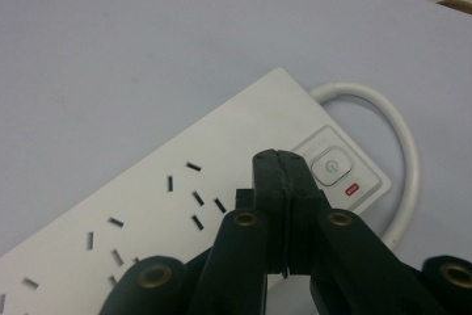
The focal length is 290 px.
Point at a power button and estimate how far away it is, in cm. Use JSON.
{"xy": [332, 166], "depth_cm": 13.6}
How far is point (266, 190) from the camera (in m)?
0.079
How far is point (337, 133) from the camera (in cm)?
14.3
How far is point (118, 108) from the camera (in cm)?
18.3
